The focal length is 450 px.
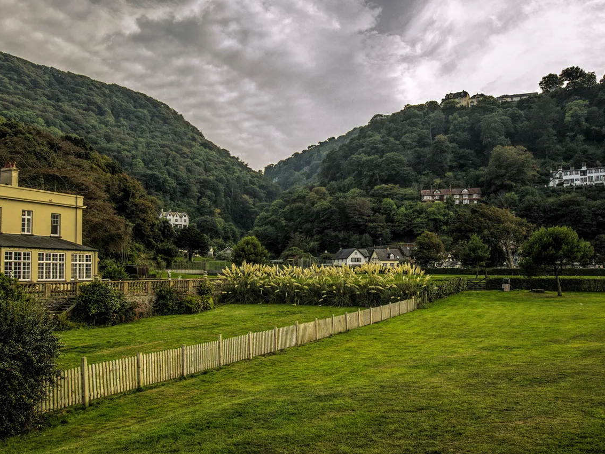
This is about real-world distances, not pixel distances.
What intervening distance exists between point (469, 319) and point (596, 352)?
11.3 m

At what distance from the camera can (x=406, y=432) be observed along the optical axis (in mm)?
7854

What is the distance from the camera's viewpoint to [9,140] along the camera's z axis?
159 feet

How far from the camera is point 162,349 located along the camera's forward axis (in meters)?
16.2

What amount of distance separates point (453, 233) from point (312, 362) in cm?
6980

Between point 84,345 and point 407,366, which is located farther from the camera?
point 84,345

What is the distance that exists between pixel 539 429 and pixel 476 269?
49.3 meters

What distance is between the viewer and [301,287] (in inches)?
1294

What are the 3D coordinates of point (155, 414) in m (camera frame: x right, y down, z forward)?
(-3.21, 4.07, 9.62)

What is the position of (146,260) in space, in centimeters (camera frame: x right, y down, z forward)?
(-2202, 471, 6214)

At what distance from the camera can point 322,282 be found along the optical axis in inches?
1254

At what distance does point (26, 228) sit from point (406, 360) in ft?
84.6

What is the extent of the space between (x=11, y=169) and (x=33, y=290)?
38.3 ft

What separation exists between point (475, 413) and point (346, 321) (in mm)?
12227

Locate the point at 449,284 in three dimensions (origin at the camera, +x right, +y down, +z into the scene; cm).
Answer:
(1280, 503, 3961)

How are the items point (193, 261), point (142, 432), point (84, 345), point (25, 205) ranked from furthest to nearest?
1. point (193, 261)
2. point (25, 205)
3. point (84, 345)
4. point (142, 432)

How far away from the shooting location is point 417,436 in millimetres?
7684

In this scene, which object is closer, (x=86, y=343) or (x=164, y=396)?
(x=164, y=396)

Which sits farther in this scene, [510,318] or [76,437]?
[510,318]

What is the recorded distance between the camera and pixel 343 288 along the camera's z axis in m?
30.9

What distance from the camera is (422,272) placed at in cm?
3263

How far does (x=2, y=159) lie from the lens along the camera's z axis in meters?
48.5

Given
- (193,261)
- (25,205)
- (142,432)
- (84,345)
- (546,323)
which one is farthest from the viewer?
(193,261)
